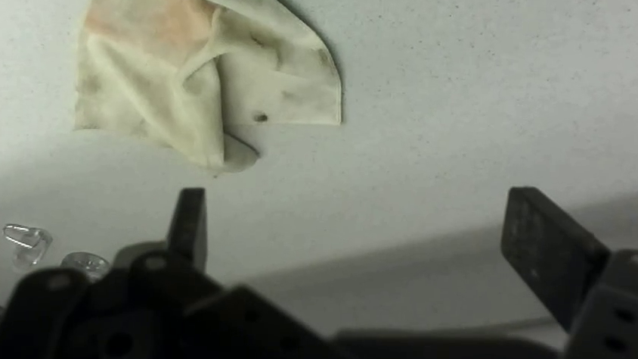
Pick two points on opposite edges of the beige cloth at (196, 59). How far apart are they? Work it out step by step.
Real size ≈ 25.9 cm
Edge pixels: (84, 25), (340, 104)
Apparent size = sqrt((340 - 84)^2 + (104 - 25)^2) = 268 px
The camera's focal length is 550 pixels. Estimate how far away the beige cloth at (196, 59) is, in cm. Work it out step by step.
Depth = focal length * real size / apparent size = 550 * 25.9 / 268 = 53.2 cm
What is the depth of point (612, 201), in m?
0.614
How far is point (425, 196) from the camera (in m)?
0.640
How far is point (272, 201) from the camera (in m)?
0.675
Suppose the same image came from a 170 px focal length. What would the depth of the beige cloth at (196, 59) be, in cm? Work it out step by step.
Depth = focal length * real size / apparent size = 170 * 25.9 / 268 = 16.4 cm
